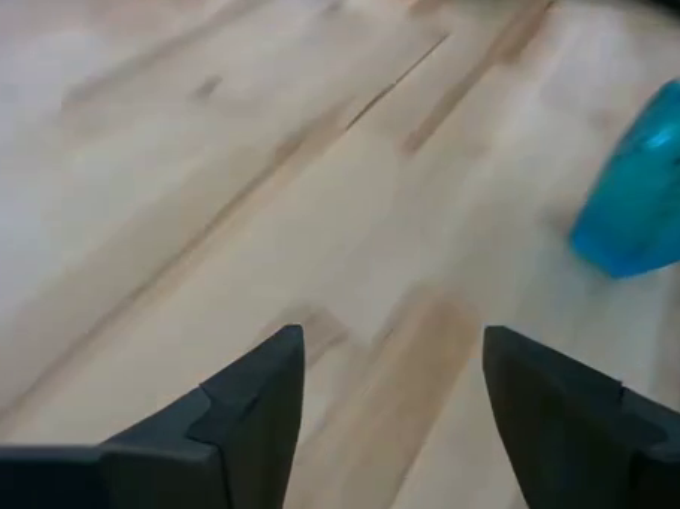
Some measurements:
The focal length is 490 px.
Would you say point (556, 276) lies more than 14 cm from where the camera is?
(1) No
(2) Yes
(2) Yes

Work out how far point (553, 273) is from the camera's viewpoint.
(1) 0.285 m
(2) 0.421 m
(1) 0.285 m

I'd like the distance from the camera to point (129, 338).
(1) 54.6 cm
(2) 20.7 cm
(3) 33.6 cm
(2) 20.7 cm

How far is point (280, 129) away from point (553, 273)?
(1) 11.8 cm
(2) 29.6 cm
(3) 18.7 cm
(3) 18.7 cm

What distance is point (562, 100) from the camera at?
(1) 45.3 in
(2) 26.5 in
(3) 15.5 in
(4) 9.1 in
(3) 15.5 in

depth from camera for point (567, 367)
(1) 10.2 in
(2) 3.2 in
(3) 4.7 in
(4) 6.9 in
(2) 3.2 in

